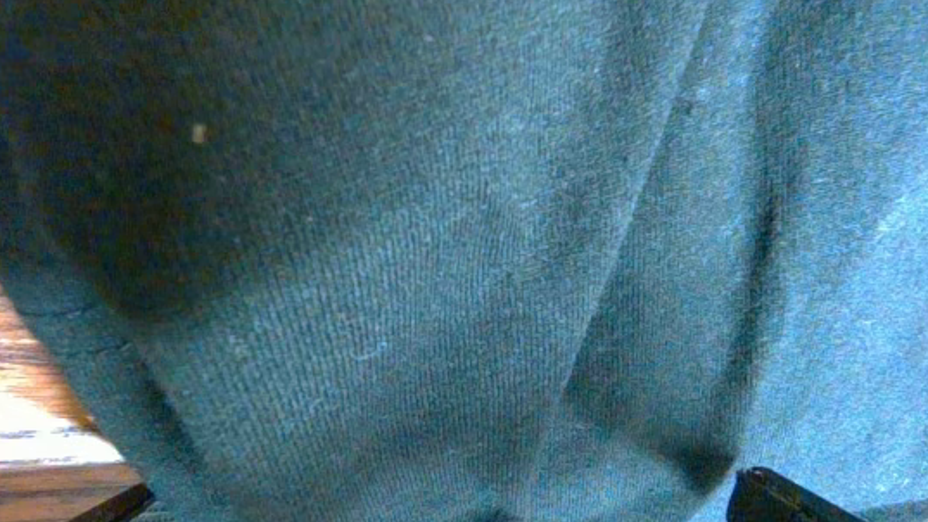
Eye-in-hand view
Lateral shift needed to align the end effector with the fabric seen at <330, 229>?
Left by 18 millimeters

